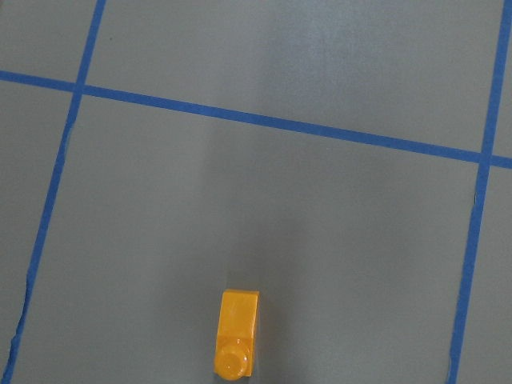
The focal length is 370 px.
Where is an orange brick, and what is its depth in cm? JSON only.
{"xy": [237, 333], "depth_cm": 31.2}
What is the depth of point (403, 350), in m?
0.331
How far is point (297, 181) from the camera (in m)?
0.353
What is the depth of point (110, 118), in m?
0.373
